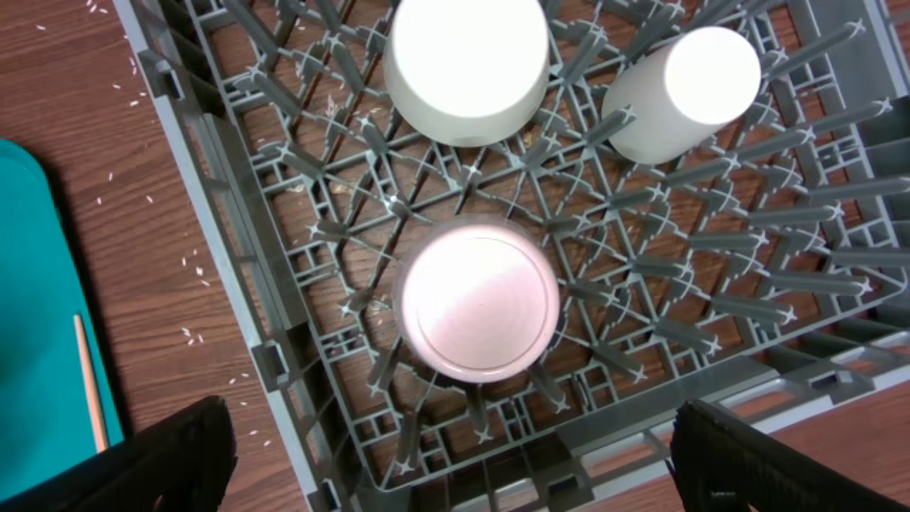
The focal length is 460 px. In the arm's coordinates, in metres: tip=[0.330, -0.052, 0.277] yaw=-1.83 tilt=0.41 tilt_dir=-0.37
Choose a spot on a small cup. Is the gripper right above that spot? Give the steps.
Small cup: pixel (475, 296)
Going straight down, the gripper lands at: (437, 304)
Error right in the image: about 0.023 m
Error up in the image: about 0.005 m
Image right, in the arm's axes = (cos(yaw), sin(yaw)) = (cos(-1.83), sin(-1.83)) = (-0.256, -0.967)
Image up, in the arm's axes = (-sin(yaw), cos(yaw)) = (0.967, -0.256)
Move = error right * image right + error up * image up = 0.023 * (-0.256, -0.967) + 0.005 * (0.967, -0.256) = (-0.001, -0.024) m
Goal = tip + move = (0.330, -0.052) + (-0.001, -0.024) = (0.329, -0.076) m
Length of the move = sqrt((-0.001)^2 + (-0.024)^2) = 0.024 m
Lined up (within 0.02 m)? 0.024 >= 0.02, so no
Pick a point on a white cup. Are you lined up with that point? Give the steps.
White cup: pixel (690, 87)
Going straight down, the gripper lands at: (437, 304)
Error right in the image: about 0.143 m
Error up in the image: about 0.127 m
Image right, in the arm's axes = (cos(yaw), sin(yaw)) = (cos(-1.83), sin(-1.83)) = (-0.256, -0.967)
Image up, in the arm's axes = (-sin(yaw), cos(yaw)) = (0.967, -0.256)
Move = error right * image right + error up * image up = 0.143 * (-0.256, -0.967) + 0.127 * (0.967, -0.256) = (0.086, -0.171) m
Goal = tip + move = (0.330, -0.052) + (0.086, -0.171) = (0.416, -0.223) m
Length of the move = sqrt(0.086^2 + (-0.171)^2) = 0.191 m
Lined up (within 0.02 m)? 0.191 >= 0.02, so no
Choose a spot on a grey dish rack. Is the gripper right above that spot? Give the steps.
Grey dish rack: pixel (728, 256)
Going straight down, the gripper lands at: (437, 304)
Error right in the image: about 0.238 m
Error up in the image: about 0.028 m
Image right, in the arm's axes = (cos(yaw), sin(yaw)) = (cos(-1.83), sin(-1.83)) = (-0.256, -0.967)
Image up, in the arm's axes = (-sin(yaw), cos(yaw)) = (0.967, -0.256)
Move = error right * image right + error up * image up = 0.238 * (-0.256, -0.967) + 0.028 * (0.967, -0.256) = (-0.034, -0.237) m
Goal = tip + move = (0.330, -0.052) + (-0.034, -0.237) = (0.296, -0.289) m
Length of the move = sqrt((-0.034)^2 + (-0.237)^2) = 0.239 m
Lined up (within 0.02 m)? 0.239 >= 0.02, so no
